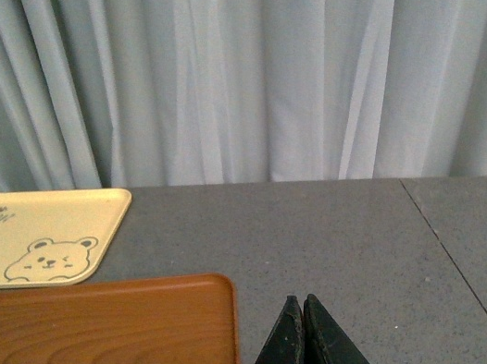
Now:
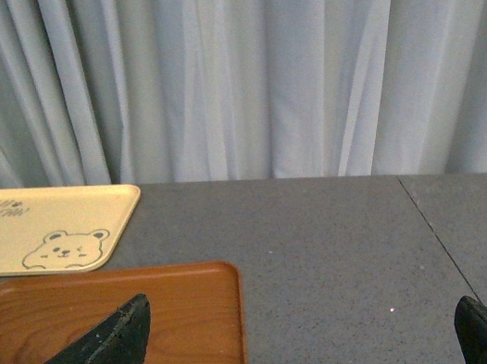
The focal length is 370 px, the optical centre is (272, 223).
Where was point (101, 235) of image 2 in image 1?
[89, 243]
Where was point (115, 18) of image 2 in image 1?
[102, 13]
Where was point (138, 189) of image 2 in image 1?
[129, 194]
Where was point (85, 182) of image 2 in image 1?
[74, 185]
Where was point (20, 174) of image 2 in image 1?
[6, 175]
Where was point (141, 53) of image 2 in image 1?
[131, 51]
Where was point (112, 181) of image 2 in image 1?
[102, 184]
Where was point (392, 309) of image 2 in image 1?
[396, 327]
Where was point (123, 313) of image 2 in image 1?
on the gripper
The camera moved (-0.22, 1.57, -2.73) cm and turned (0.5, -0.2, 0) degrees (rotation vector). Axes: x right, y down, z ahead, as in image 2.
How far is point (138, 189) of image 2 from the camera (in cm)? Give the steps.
Same point in image 1: (129, 194)
Lens distortion: small
With the camera's turn undone = (129, 194) rotated by (-0.5, 0.2, 0) degrees = (131, 197)
Parallax in y = 197 - 189 = 8 px, too small to triangulate
Estimated depth ~ 64.2 cm
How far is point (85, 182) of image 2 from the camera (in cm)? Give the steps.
Same point in image 1: (74, 185)
Lens distortion: small
With the camera's turn undone = (74, 185) rotated by (-0.5, 0.2, 0) degrees = (76, 188)
Parallax in x = 76 - 85 = -9 px, too small to triangulate
Estimated depth ~ 68.8 cm
